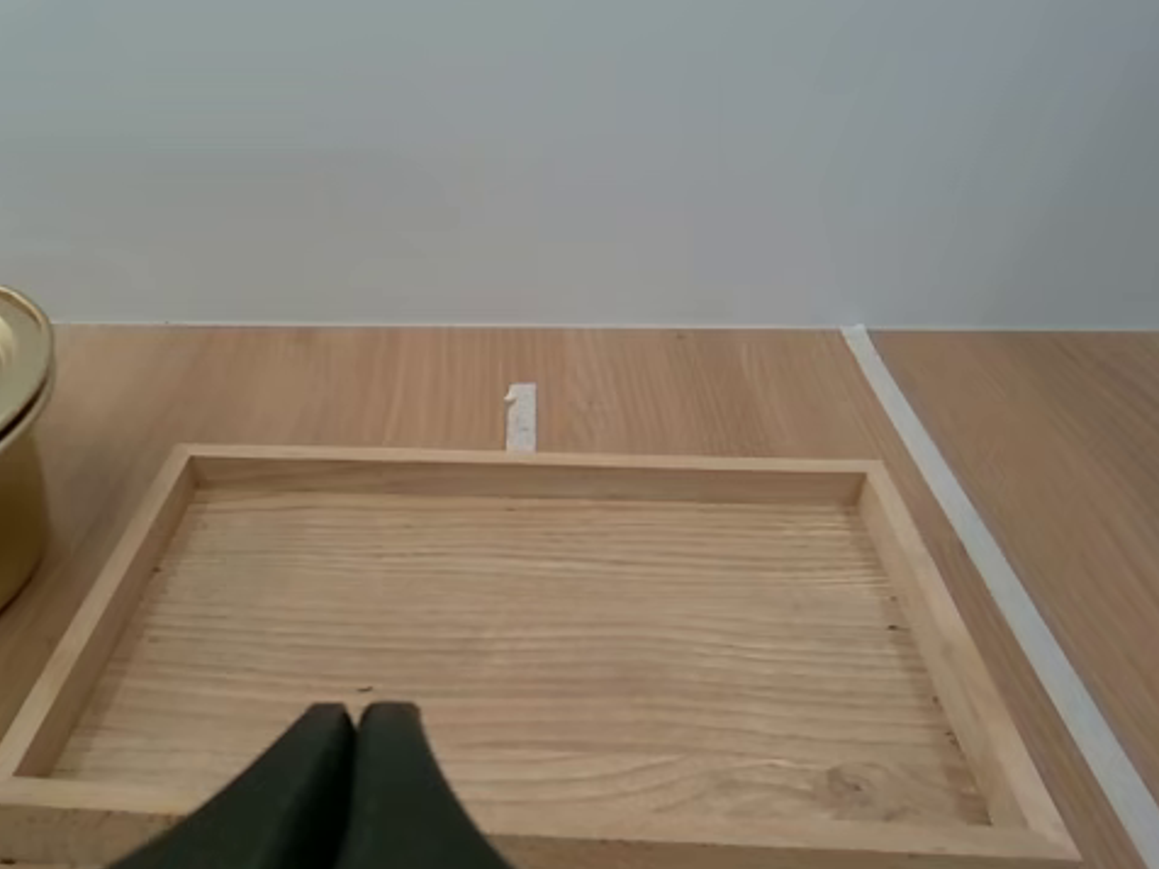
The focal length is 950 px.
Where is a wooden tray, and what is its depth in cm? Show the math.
Position in the image: (695, 675)
Opposite edges: (59, 646), (996, 693)
Apparent span = sqrt((996 - 59)^2 + (693 - 646)^2) = 938 px
Physical span ≈ 25.8 cm
Depth = focal length * physical span / apparent span = 950 * 25.8 / 938 = 26.1 cm
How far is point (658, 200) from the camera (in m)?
0.439
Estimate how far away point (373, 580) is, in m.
0.313
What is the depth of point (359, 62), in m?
0.411
